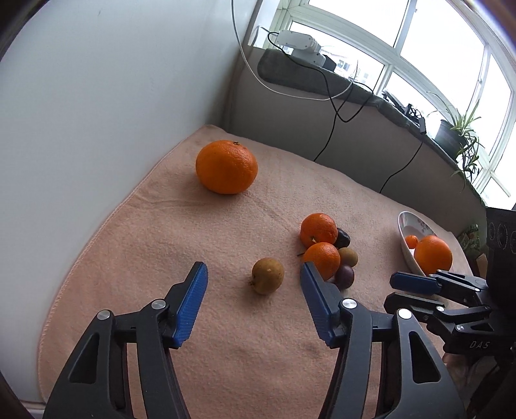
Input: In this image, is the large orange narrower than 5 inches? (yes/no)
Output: yes
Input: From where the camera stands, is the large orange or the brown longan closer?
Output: the brown longan
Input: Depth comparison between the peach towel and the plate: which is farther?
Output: the plate
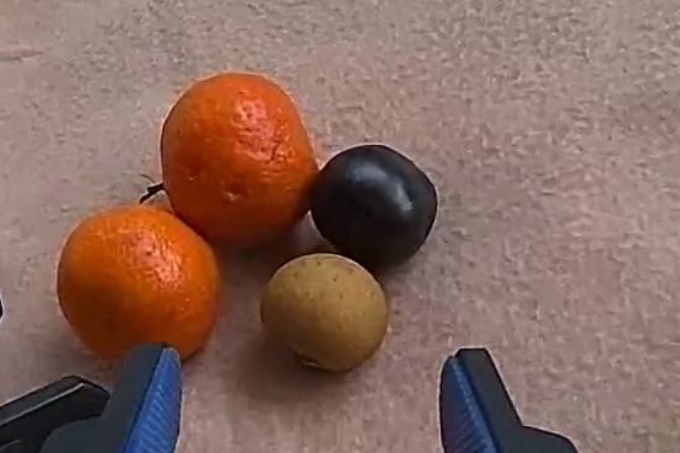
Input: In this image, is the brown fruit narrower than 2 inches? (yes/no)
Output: yes
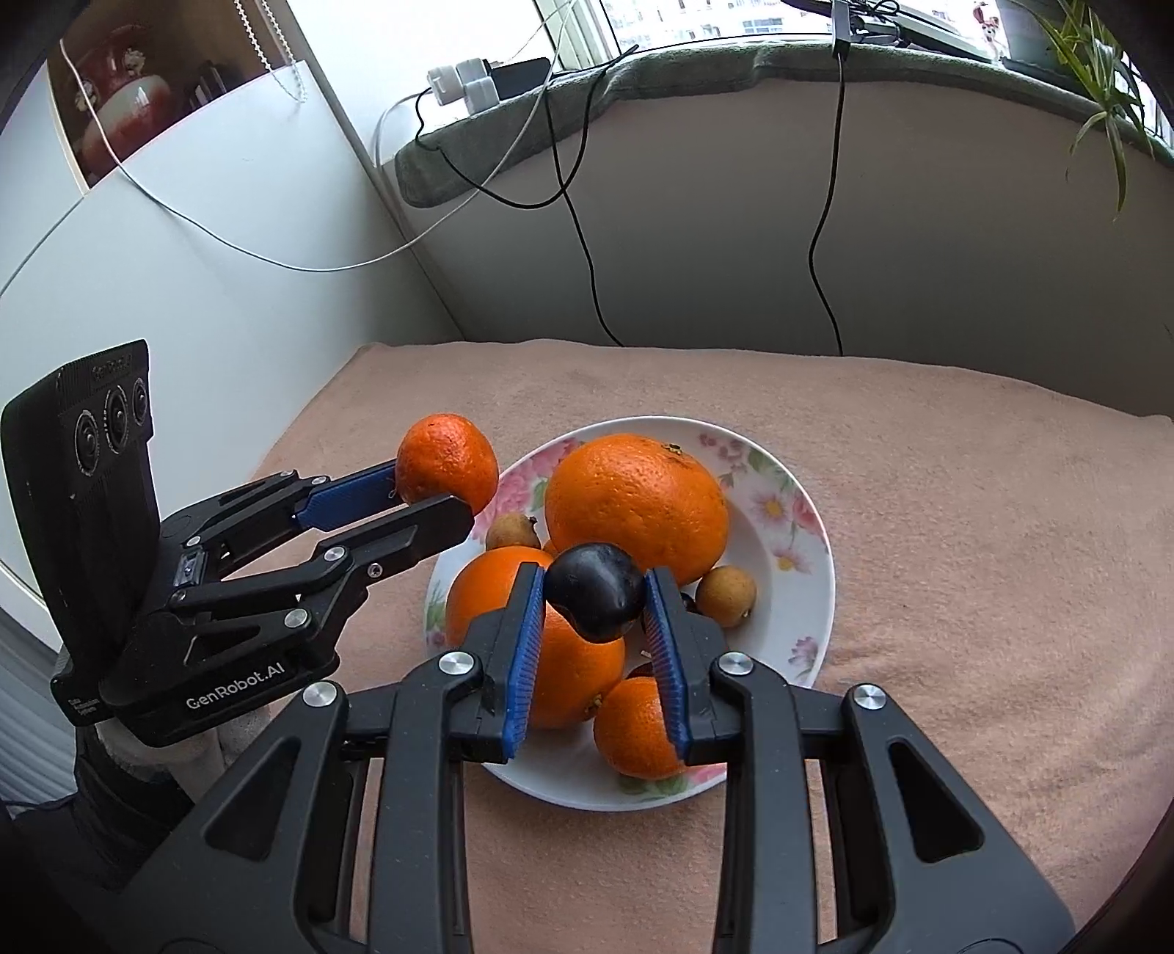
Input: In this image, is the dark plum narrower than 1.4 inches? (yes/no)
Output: yes
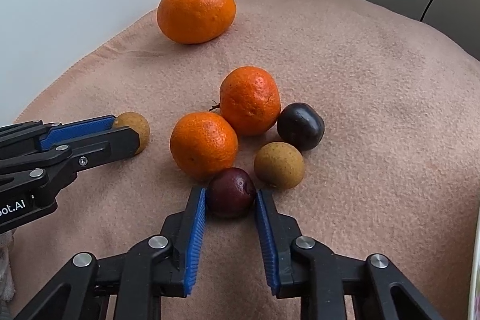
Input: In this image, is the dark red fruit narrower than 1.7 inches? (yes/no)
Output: yes
